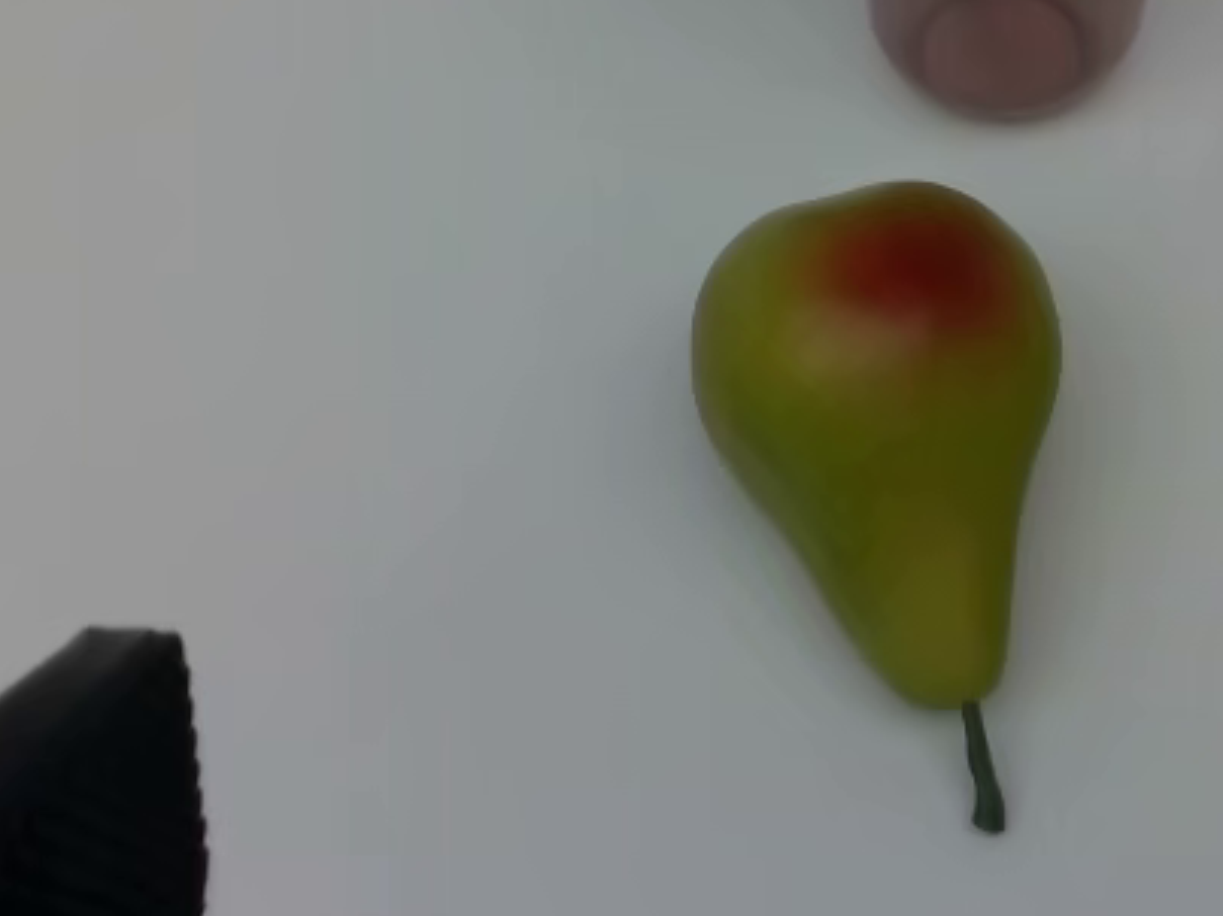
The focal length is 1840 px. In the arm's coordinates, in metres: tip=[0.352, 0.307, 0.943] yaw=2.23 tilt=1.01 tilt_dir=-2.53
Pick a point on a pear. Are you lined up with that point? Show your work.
Pear: at (887, 423)
Spot straight below the gripper: below the picture
Error right in the picture: about 0.037 m
Error up in the picture: about 0.115 m
Picture right, in the arm's axes = (cos(yaw), sin(yaw)) = (cos(2.23), sin(2.23)) = (-0.612, 0.790)
Picture up, in the arm's axes = (-sin(yaw), cos(yaw)) = (-0.790, -0.612)
Move = error right * picture right + error up * picture up = 0.037 * (-0.612, 0.790) + 0.115 * (-0.790, -0.612) = (-0.113, -0.041) m
Goal = tip + move = (0.352, 0.307) + (-0.113, -0.041) = (0.239, 0.266) m
Length of the move = sqrt((-0.113)^2 + (-0.041)^2) = 0.120 m
Lined up (within 0.02 m)? 0.120 >= 0.02, so no
